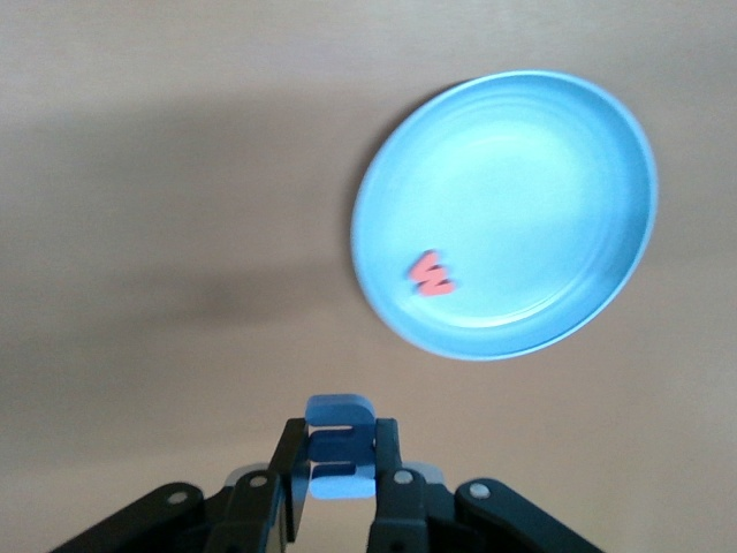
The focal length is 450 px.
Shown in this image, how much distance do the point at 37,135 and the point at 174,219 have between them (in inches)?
3.53

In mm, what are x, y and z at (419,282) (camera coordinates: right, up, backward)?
(35, -3, -319)

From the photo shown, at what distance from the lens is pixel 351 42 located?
25.7cm

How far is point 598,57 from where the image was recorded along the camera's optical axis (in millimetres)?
269

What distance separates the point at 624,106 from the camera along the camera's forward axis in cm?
28.2

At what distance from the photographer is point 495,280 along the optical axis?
0.325 meters

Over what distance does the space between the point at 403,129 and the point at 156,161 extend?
0.511 feet

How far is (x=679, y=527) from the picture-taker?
47.9cm

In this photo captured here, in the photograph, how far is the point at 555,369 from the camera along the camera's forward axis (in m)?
0.372

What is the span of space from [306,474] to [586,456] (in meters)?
0.371

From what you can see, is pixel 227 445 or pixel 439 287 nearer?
pixel 439 287

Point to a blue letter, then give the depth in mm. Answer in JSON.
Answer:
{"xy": [340, 442], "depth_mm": 145}

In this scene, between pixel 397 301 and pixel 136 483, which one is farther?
pixel 136 483

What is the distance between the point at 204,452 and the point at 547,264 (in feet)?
1.061

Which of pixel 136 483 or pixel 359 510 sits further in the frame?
pixel 359 510

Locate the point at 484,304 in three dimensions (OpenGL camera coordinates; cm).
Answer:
(8.5, -2.0, -33.3)

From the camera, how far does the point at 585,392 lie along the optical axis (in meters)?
0.385

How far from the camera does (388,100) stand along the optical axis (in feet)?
0.891
